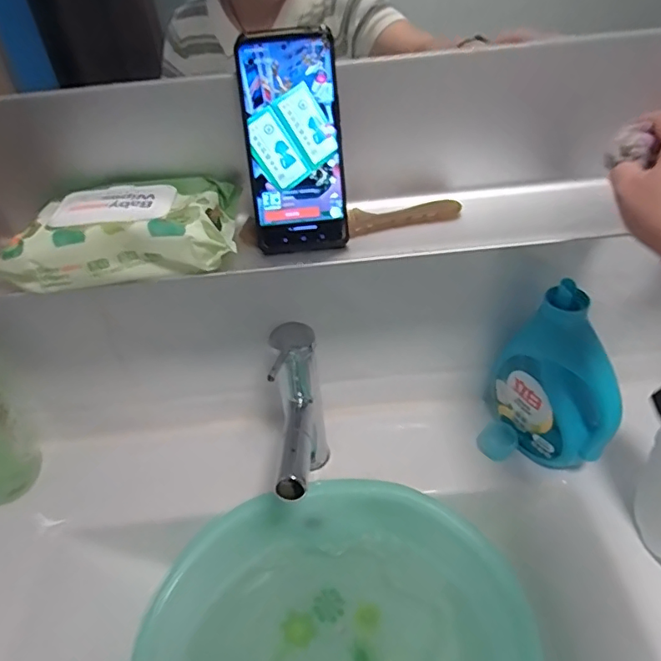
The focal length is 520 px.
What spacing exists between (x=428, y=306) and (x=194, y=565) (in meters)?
0.415

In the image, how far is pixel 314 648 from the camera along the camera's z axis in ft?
1.985

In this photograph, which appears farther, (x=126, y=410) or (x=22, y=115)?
(x=126, y=410)

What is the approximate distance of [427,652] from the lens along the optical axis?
22.16 inches

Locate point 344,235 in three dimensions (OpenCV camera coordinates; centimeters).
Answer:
(1.2, -8.3, 45.6)

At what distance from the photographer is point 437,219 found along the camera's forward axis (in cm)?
48.2

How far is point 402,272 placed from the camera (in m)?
0.651

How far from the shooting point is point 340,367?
2.273 feet

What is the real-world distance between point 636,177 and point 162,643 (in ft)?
1.960

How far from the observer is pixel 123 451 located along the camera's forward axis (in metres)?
0.709

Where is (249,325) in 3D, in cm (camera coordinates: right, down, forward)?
(-10.4, -0.6, 66.8)

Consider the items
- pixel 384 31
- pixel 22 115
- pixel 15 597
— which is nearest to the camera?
pixel 22 115

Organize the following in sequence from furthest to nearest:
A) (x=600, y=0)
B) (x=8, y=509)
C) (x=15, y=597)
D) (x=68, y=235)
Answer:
(x=600, y=0), (x=8, y=509), (x=15, y=597), (x=68, y=235)

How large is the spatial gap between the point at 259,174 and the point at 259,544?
41.7cm

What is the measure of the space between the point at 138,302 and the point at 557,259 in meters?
0.499

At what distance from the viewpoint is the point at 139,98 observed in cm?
45.7

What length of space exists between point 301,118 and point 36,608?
570 mm

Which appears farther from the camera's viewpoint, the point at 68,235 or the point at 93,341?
the point at 93,341

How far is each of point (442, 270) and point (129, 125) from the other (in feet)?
1.259

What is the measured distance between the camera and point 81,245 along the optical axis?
1.340ft

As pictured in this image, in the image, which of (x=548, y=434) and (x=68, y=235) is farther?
(x=548, y=434)

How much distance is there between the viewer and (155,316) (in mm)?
642

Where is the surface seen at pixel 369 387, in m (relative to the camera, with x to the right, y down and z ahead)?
(0.052, 0.077, 0.704)
